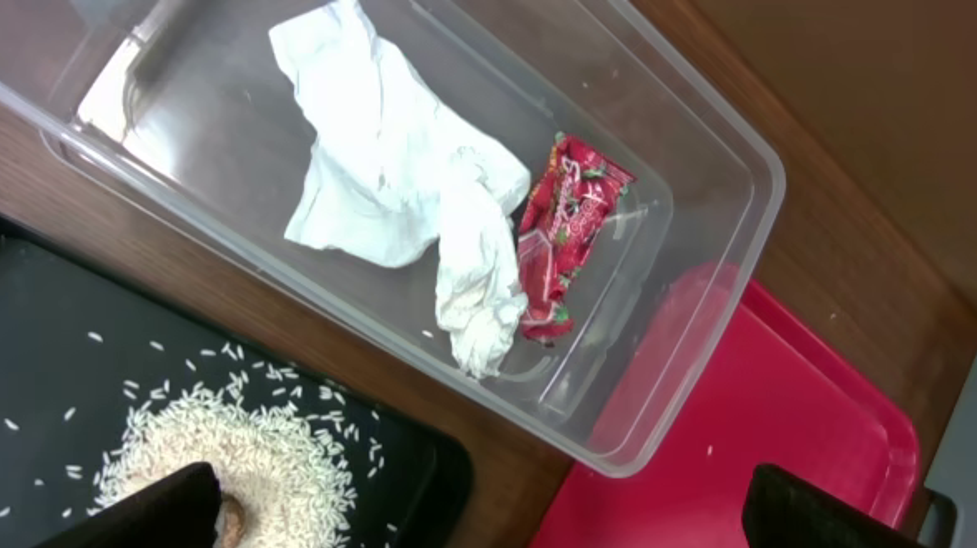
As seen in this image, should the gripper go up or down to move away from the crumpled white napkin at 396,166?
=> down
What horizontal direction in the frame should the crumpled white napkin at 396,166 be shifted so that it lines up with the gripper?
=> right
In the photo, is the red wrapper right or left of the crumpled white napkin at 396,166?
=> right
